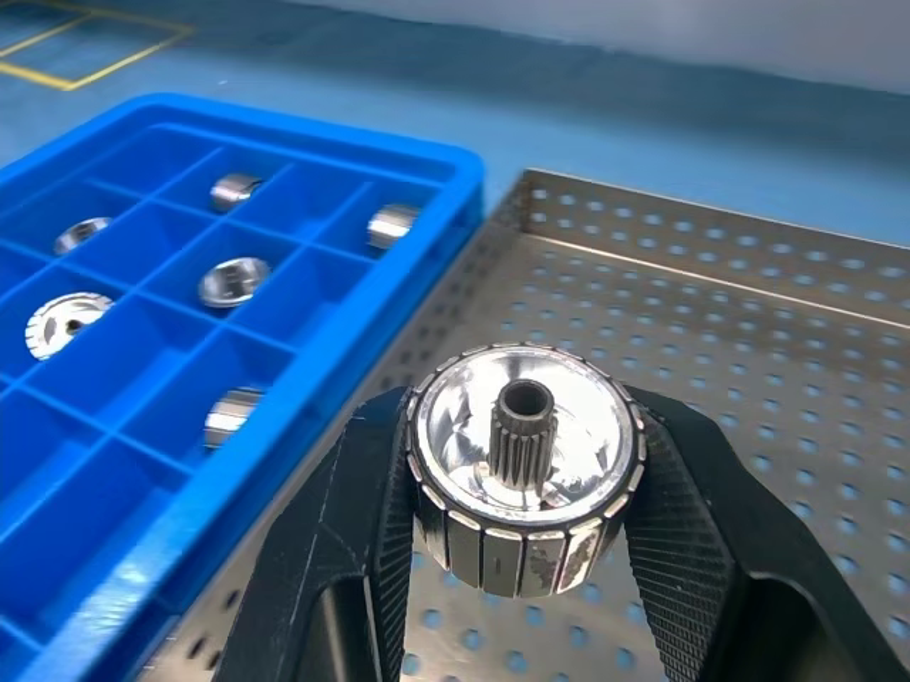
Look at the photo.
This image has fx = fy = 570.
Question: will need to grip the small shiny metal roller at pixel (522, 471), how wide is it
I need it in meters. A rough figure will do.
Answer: roughly 0.03 m

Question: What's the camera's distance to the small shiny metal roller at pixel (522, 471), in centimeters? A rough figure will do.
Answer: roughly 8 cm

